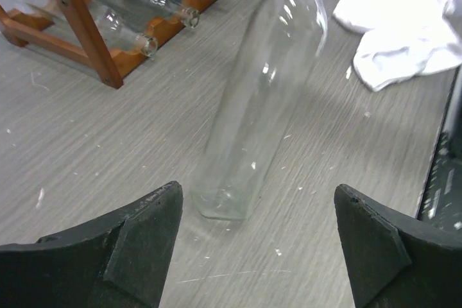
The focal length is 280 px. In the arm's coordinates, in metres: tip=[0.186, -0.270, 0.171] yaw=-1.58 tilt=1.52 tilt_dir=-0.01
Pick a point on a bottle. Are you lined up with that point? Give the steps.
Bottle: pixel (217, 192)
Spot straight below the gripper: (256, 268)
Gap right in the picture ≈ -0.046 m
Gap up in the picture ≈ 0.081 m
Picture right, in the arm's axes = (cos(yaw), sin(yaw)) = (cos(-1.58), sin(-1.58)) = (-0.009, -1.000)
Picture up, in the arm's axes = (-sin(yaw), cos(yaw)) = (1.000, -0.009)
Move = gap right × picture right + gap up × picture up = -0.046 × (-0.009, -1.000) + 0.081 × (1.000, -0.009) = (0.081, 0.045) m
New position = tip + move = (0.186, -0.270) + (0.081, 0.045) = (0.267, -0.225) m
Length of the move = √(0.081² + 0.045²) = 0.093 m
Lined up (within 0.02 m)? 0.093 ≥ 0.02, so no
